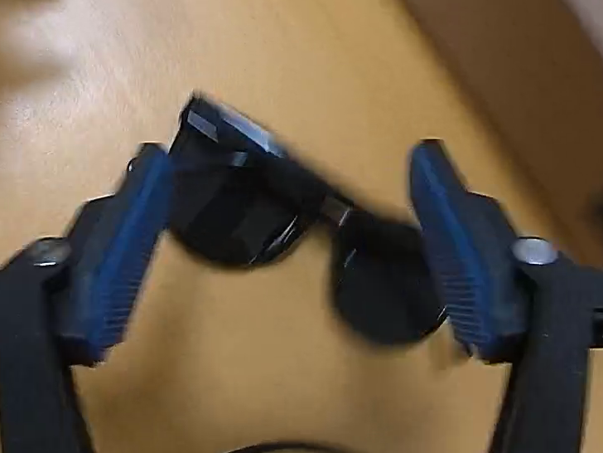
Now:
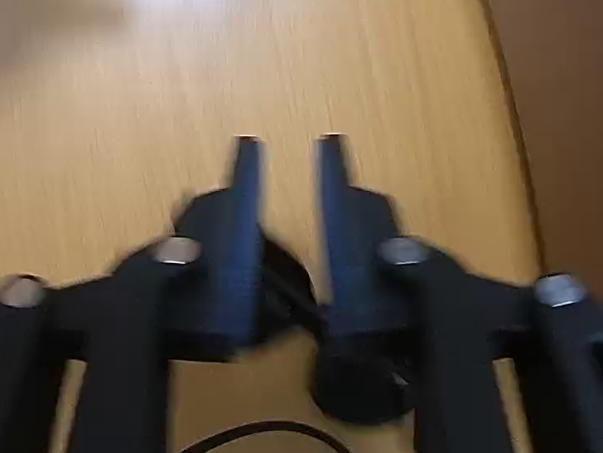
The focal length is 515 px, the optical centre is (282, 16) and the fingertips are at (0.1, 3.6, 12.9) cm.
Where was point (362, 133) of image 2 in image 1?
[305, 96]
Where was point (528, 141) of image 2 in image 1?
[449, 51]
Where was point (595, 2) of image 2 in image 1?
out of view
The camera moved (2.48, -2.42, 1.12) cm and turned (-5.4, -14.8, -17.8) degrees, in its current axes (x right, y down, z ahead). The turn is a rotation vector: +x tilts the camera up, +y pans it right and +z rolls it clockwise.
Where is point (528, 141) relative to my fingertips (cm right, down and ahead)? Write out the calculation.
Match in image 1: (449, 51)
Lens distortion: too large to triangulate
Depth by eye ~ 20.2 cm
Right of the camera ~ 10.7 cm
Down from the camera ~ 5.5 cm
From the fingertips = (right, down, depth) - fingertips = (10.7, 5.5, 20.2) - (0.1, 3.6, 12.9) = (10.6, 1.9, 7.3) cm
Between the fingers? no
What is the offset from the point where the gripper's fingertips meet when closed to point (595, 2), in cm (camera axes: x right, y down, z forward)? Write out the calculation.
Match in image 1: out of view, so can't triangulate
Depth by eye ~ 15.0 cm
Right of the camera ~ 10.6 cm
Down from the camera ~ -0.5 cm
From the fingertips = (right, down, depth) - fingertips = (10.6, -0.5, 15.0) - (0.1, 3.6, 12.9) = (10.5, -4.1, 2.1) cm
Between the fingers? no
